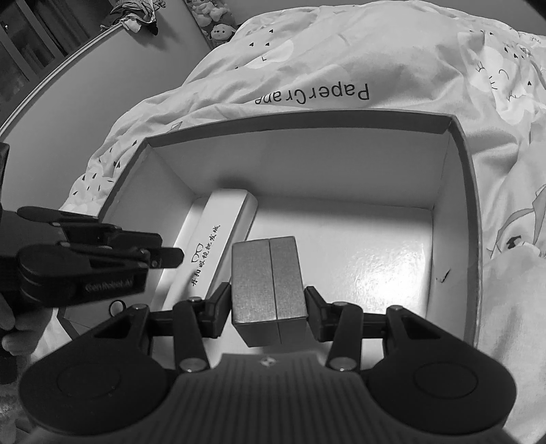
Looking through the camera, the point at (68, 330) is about 0.17 metres away.
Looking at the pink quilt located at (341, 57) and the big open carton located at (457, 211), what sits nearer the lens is the big open carton.
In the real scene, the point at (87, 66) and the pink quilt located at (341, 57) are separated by 1.39 metres, point to point.
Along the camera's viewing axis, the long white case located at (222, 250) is 0.25 metres out.
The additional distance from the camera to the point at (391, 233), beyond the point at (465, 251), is 0.11 metres.
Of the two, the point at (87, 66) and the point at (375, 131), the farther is the point at (87, 66).
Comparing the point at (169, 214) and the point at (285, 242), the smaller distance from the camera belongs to the point at (285, 242).
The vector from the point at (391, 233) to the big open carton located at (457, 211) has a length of 0.09 metres.
